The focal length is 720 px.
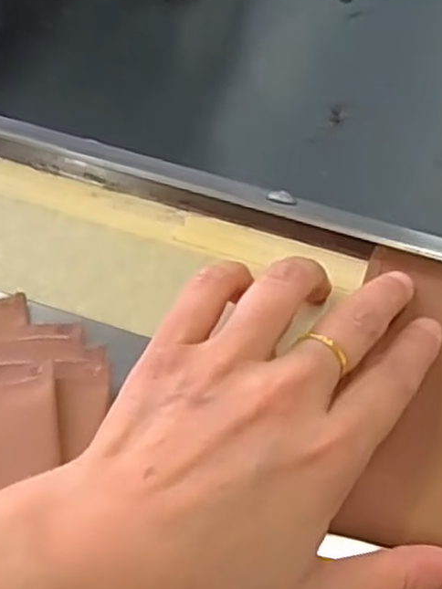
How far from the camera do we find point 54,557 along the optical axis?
0.18 m

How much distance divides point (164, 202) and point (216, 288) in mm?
82

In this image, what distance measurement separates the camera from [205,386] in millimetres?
207

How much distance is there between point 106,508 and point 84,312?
104 millimetres

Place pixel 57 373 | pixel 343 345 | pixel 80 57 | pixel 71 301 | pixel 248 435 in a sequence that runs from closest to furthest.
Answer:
pixel 248 435 < pixel 343 345 < pixel 57 373 < pixel 71 301 < pixel 80 57

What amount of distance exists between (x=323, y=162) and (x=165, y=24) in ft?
1.75

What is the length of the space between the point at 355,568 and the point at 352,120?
4.812ft

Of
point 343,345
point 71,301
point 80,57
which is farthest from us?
point 80,57

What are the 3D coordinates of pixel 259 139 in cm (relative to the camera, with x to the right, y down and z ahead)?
(8.0, -31.7, 152.1)

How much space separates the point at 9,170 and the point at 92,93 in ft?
4.41

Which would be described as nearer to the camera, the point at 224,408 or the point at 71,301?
the point at 224,408

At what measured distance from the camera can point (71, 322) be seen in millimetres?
272

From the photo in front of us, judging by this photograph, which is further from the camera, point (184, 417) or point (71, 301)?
point (71, 301)

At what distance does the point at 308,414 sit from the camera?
0.672 feet

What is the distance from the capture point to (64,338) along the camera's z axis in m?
0.26

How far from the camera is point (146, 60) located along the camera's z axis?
5.487 feet

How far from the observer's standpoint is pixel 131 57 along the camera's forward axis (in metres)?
1.68

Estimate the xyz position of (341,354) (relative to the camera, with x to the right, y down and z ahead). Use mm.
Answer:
(37, 19, 224)

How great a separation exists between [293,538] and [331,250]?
129mm

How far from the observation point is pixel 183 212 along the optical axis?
299 millimetres

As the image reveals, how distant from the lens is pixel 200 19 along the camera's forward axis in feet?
5.71

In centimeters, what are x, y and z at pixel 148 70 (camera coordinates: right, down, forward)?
(-16.2, -49.3, 164.5)
